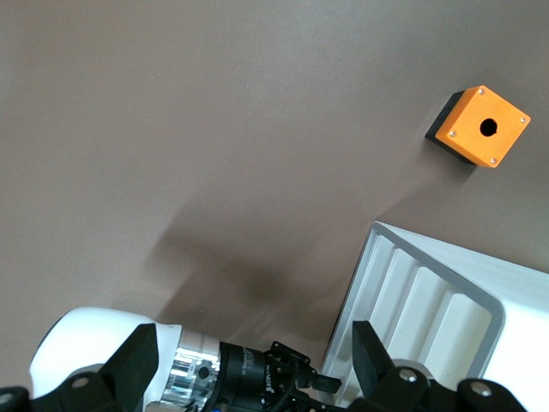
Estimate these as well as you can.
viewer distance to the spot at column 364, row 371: 5 inches
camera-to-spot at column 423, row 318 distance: 12 inches
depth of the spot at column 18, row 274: 20 inches
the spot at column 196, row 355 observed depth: 12 inches
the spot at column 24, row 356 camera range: 21 inches
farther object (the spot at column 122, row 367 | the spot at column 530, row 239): the spot at column 530, row 239
